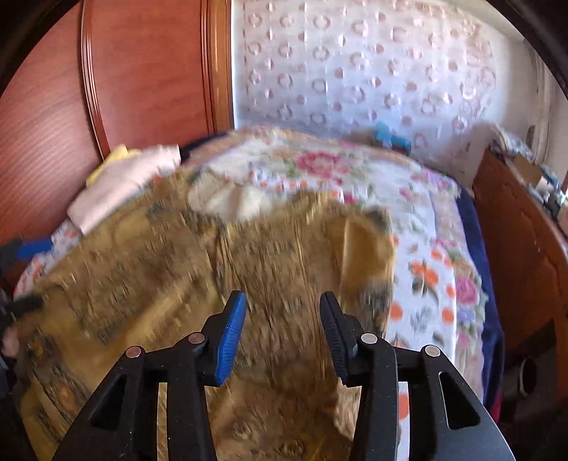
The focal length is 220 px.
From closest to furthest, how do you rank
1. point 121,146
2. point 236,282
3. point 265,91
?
point 236,282 < point 121,146 < point 265,91

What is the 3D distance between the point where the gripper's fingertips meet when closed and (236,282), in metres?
0.081

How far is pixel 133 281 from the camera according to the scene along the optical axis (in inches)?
7.68

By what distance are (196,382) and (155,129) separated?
110.1cm

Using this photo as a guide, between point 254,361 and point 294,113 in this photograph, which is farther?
point 294,113

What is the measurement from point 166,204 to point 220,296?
0.176m

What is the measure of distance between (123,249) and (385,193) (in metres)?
0.864

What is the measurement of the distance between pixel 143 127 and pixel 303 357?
3.455 ft

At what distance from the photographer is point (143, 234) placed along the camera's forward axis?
242mm

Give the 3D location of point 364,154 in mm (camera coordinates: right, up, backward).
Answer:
(451, 501, -1032)

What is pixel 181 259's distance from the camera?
0.212 meters

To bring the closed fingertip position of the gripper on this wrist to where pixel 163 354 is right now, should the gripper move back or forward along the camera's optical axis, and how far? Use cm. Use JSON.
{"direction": "back", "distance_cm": 6.0}

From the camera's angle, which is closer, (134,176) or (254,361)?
(254,361)

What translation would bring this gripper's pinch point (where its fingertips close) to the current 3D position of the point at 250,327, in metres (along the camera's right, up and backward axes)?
(-0.025, -0.029, -0.048)

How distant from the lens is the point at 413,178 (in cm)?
90.7

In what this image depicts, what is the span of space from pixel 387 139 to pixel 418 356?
6.052 feet

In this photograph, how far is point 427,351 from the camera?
64mm

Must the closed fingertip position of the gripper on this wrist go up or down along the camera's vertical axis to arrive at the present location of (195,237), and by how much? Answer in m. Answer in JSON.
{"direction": "up", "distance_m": 0.050}

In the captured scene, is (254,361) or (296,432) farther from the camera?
(254,361)

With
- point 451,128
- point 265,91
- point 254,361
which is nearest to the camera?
point 254,361

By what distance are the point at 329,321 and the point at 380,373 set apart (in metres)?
0.037

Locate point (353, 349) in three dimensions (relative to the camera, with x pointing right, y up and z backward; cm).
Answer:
(2.7, -3.6, -7.1)

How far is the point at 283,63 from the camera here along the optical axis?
142.9cm

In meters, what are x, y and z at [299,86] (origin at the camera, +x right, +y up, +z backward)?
(0.178, 1.407, -1.541)

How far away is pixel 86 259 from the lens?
8.30 inches

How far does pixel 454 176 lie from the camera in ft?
4.693

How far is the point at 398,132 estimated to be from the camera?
1.480 metres
